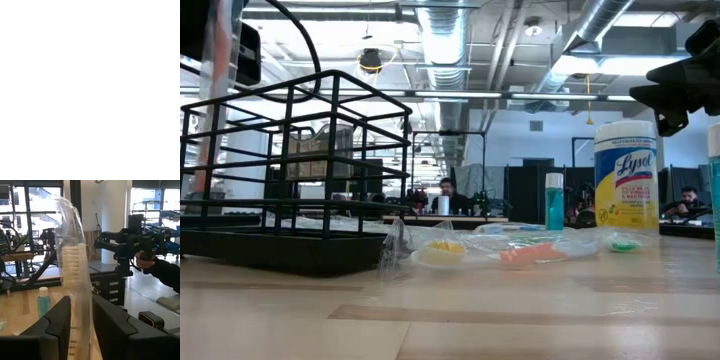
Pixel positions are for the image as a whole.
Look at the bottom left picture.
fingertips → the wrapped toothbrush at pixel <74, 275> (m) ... 0.018
